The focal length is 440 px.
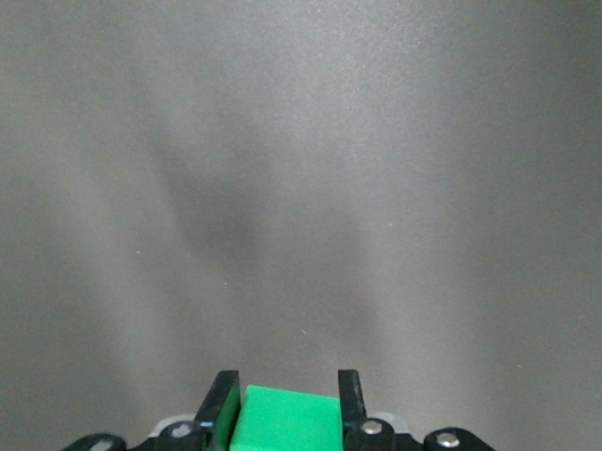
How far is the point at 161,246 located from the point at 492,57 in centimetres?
19.8

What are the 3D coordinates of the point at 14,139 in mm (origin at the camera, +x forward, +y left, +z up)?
(233, 148, 44)

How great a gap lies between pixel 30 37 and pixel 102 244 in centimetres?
10.7

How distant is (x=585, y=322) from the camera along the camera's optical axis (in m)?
0.246

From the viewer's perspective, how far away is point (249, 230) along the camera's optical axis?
241mm

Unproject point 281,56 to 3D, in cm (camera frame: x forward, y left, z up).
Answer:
(22.5, 1.0, 8.5)

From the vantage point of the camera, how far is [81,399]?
10.30 inches

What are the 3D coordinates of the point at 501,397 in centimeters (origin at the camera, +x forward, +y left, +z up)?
(25.6, -12.2, -10.4)

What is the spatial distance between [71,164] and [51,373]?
12.4 cm

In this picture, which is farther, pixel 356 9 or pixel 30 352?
pixel 30 352

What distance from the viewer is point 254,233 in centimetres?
24.1

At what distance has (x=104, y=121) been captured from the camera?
0.231 m

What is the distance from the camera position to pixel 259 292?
0.246m

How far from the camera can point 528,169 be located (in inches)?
9.07

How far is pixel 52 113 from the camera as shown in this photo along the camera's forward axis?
23.0 cm

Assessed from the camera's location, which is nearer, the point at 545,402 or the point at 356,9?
the point at 356,9

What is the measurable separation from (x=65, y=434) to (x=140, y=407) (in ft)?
0.169

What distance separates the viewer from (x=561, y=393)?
0.833ft

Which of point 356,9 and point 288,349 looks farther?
point 288,349

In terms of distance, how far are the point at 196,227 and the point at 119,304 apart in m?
0.064

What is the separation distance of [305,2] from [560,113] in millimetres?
142
